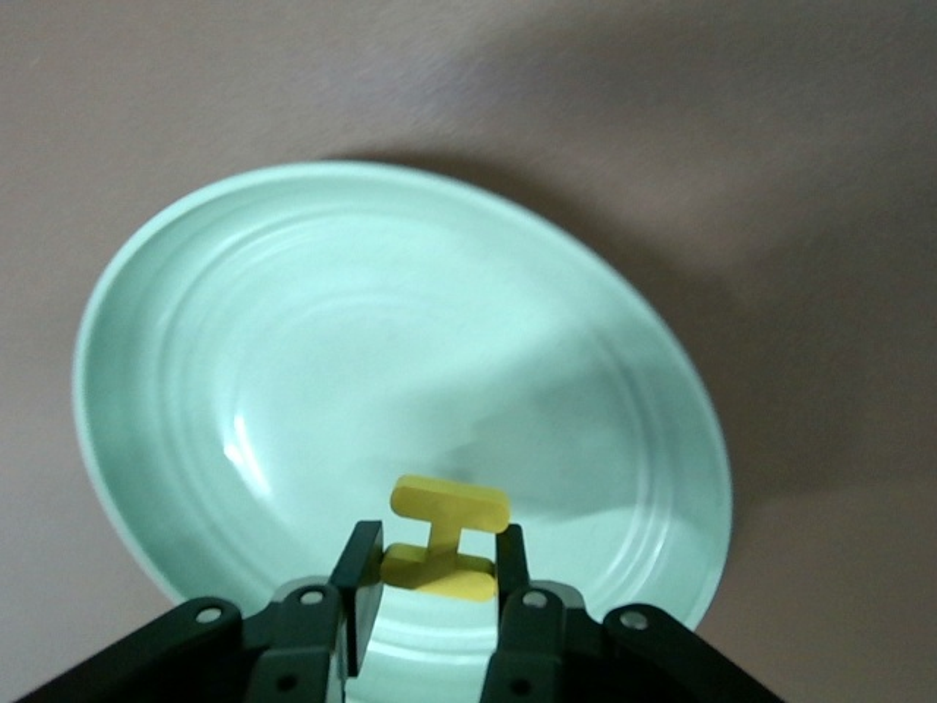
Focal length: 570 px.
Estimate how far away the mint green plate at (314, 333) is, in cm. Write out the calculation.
Real size ≈ 18.6 cm
Opposite edges: (74, 380), (707, 399)
Size in pixels = √((707 - 74)² + (399 - 380)²) = 633 px
Depth = focal length · real size / size in pixels = 570 · 18.6 / 633 = 16.7 cm
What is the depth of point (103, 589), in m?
0.26
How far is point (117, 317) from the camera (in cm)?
17.0
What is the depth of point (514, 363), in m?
0.17
